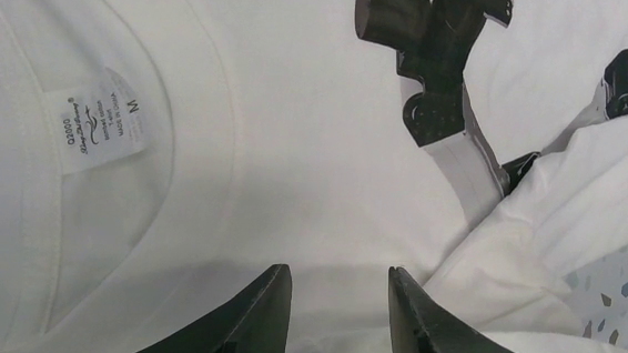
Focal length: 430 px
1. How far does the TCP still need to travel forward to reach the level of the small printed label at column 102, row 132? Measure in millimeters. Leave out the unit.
35
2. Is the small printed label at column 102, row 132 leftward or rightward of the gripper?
left
